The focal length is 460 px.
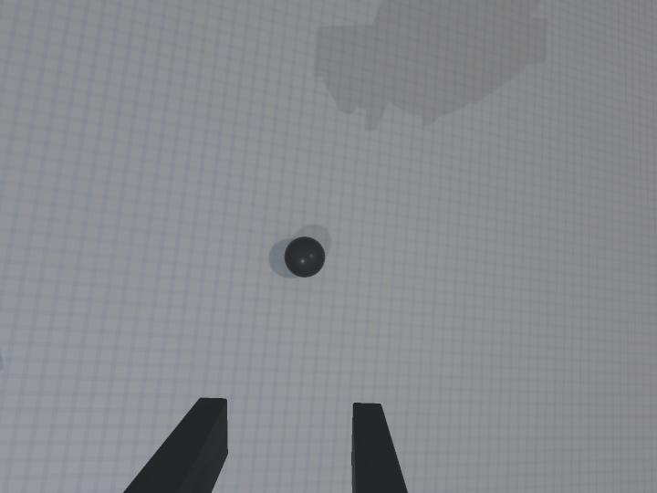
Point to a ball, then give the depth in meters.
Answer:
[304,256], 0.303 meters

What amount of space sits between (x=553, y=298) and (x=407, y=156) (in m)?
0.180

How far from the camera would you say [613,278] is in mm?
426

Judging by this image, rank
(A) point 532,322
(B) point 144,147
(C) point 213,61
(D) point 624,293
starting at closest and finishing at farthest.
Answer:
(B) point 144,147 → (C) point 213,61 → (A) point 532,322 → (D) point 624,293

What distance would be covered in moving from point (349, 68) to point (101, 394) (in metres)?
0.287

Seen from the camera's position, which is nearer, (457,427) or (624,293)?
(457,427)

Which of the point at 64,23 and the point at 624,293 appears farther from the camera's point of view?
the point at 624,293

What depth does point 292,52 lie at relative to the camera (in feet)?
1.133

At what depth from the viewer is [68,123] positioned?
29.1 cm

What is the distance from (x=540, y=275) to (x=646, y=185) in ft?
0.534

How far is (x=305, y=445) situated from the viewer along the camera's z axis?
318mm

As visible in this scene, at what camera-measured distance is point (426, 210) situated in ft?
1.210

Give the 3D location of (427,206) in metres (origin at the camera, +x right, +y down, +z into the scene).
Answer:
(0.079, -0.032, 0.369)

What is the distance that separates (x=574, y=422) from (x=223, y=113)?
14.95 inches

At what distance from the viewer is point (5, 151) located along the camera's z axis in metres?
0.278

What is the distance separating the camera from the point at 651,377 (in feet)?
1.406

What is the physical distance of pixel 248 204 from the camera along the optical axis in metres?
0.322

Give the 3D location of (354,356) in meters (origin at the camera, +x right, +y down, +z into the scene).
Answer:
(0.019, 0.080, 0.336)
